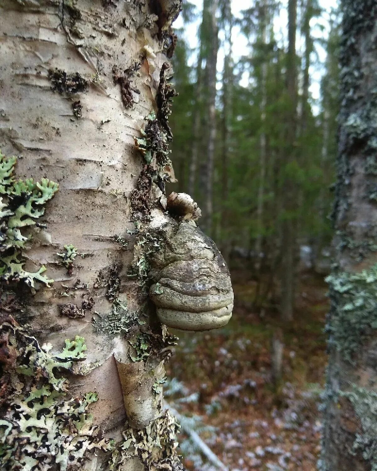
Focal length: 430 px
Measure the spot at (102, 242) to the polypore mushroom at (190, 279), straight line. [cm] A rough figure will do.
about 7 cm
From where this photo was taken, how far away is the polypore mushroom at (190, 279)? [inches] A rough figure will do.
about 13 in
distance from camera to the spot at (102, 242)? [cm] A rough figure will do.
about 32 cm
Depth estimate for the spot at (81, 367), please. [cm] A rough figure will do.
about 31 cm
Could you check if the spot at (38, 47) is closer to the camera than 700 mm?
yes
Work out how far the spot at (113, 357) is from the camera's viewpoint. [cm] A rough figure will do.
about 32 cm
